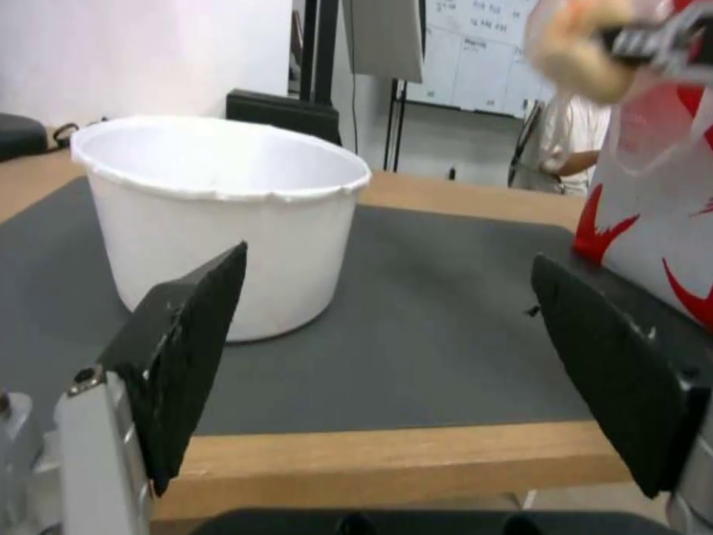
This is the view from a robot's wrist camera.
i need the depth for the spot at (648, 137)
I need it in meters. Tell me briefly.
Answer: From the viewpoint of this photo, the spot at (648, 137) is 0.420 m away.
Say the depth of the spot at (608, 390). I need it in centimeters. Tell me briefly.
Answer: The depth of the spot at (608, 390) is 10.1 cm.
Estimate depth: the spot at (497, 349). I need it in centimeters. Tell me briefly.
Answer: In camera coordinates, the spot at (497, 349) has a depth of 36.5 cm.
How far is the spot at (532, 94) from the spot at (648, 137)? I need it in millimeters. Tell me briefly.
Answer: The spot at (532, 94) and the spot at (648, 137) sit about 2913 mm from each other.
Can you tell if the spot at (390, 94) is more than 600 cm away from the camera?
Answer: No
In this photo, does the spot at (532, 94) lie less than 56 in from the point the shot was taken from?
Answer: No
